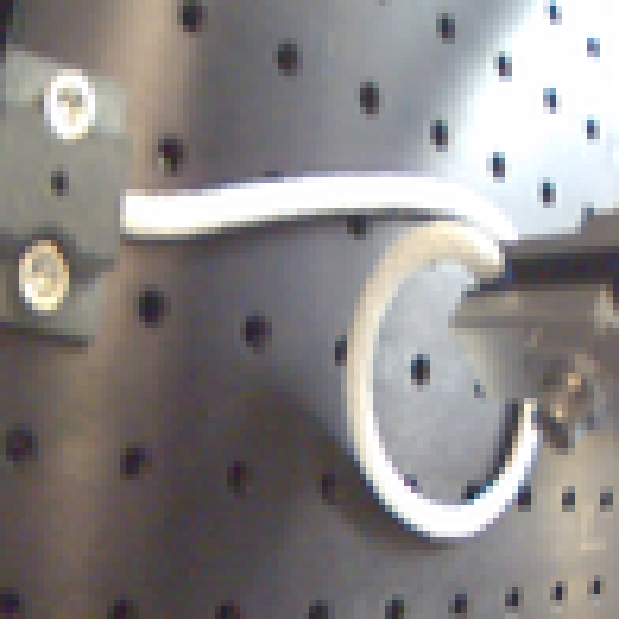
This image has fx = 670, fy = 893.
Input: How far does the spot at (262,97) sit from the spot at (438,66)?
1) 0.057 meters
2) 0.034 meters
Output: 1
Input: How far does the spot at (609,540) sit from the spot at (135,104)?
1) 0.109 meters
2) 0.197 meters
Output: 2
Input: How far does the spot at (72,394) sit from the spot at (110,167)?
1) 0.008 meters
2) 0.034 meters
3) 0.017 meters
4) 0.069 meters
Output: 2
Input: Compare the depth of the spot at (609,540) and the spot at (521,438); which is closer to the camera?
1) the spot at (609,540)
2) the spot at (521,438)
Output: 2
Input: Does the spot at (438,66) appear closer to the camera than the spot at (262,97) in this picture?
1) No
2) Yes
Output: 1
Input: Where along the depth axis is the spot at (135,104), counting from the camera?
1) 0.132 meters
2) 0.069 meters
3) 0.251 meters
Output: 1
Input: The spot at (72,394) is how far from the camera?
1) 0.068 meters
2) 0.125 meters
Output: 2
